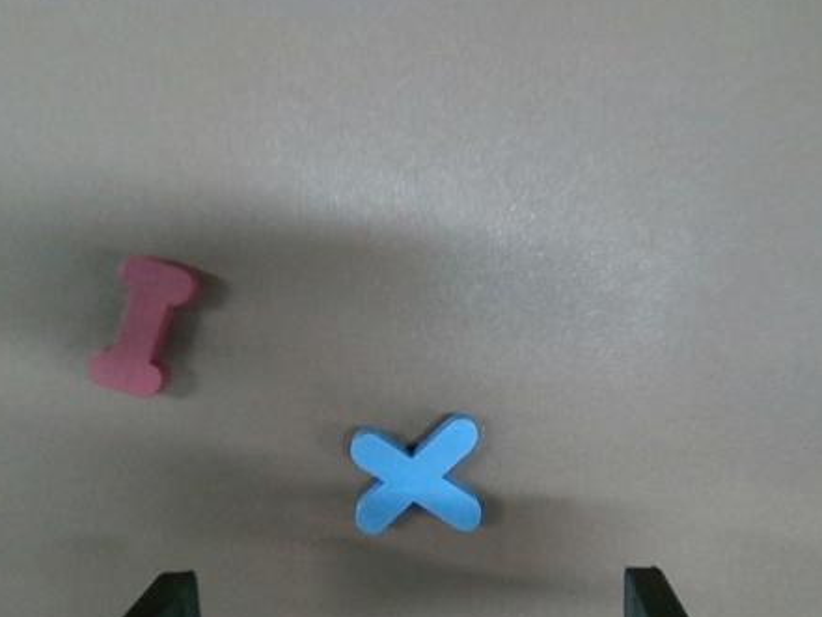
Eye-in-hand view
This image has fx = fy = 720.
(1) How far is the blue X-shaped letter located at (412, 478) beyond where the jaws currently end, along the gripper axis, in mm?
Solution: About 14 millimeters, forward only.
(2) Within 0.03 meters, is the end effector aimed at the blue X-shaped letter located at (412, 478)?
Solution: yes
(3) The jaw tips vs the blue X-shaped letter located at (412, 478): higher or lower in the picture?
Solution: In the picture, the jaw tips appear lower than the blue X-shaped letter located at (412, 478).
